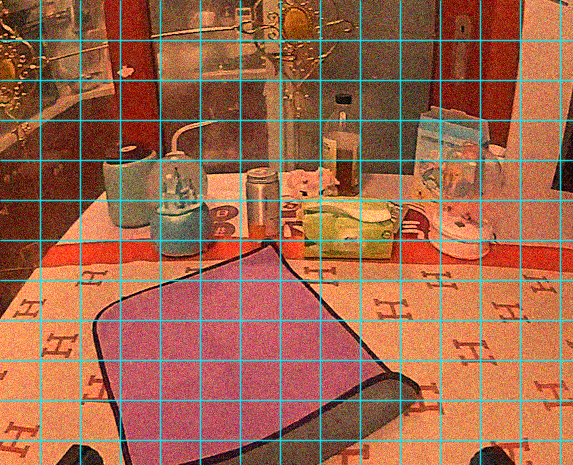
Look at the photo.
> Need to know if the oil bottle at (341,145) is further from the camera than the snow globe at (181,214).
Yes
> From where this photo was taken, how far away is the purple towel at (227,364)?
46.3 centimetres
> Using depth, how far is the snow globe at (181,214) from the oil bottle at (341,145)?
33.3 centimetres
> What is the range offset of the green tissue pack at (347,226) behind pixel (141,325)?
10.8 centimetres
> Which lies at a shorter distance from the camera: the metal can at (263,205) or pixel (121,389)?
Pixel (121,389)
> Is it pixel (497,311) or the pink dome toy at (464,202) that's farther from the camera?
The pink dome toy at (464,202)
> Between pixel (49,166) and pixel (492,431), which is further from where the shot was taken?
Pixel (49,166)
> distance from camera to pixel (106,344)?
49.4 centimetres
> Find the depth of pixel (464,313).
54.4 centimetres
